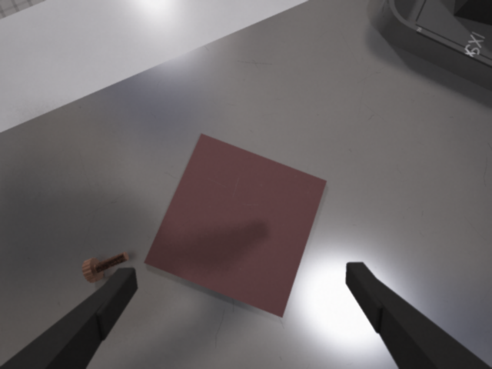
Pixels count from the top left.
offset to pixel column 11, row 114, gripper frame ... Left 165 mm, up 66 mm, forward 99 mm
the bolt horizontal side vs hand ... Left
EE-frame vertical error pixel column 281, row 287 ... Down 42 mm
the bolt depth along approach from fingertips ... 48 mm
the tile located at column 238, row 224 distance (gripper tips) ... 68 mm
